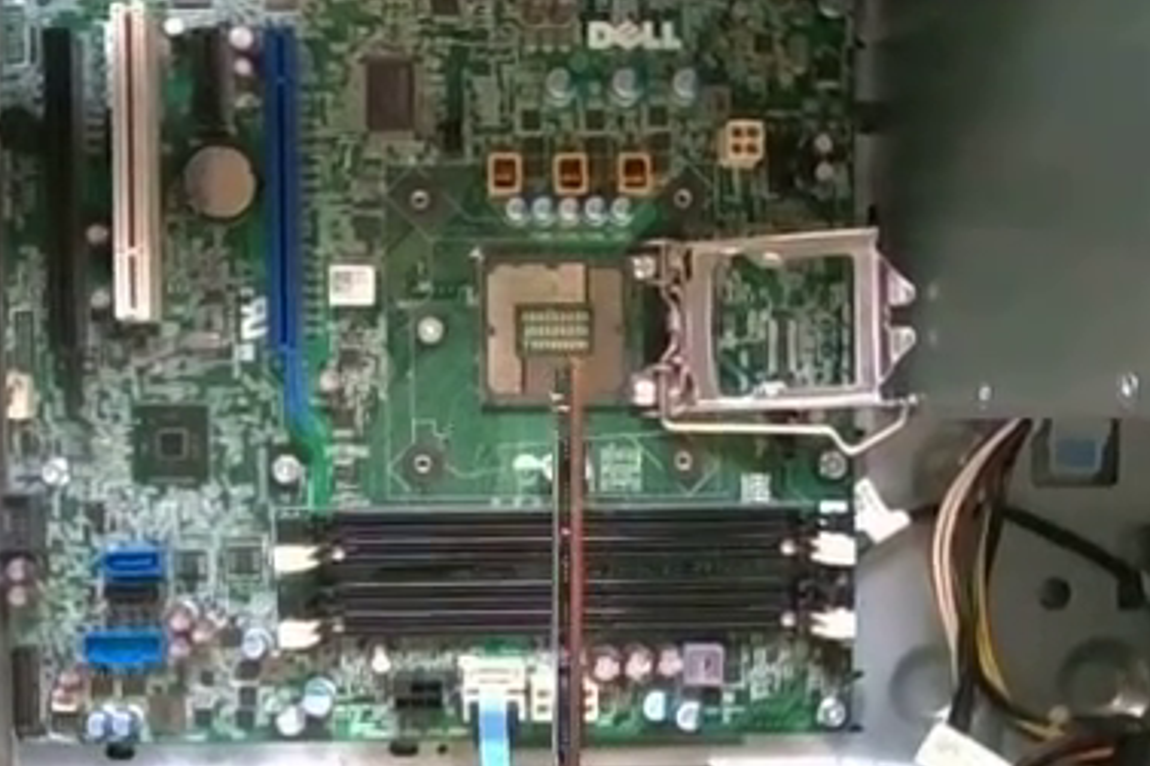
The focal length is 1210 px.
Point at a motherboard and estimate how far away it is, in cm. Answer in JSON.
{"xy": [361, 175], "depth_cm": 34.3}
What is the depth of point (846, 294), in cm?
34.4
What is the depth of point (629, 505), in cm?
34.6
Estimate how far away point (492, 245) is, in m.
0.344
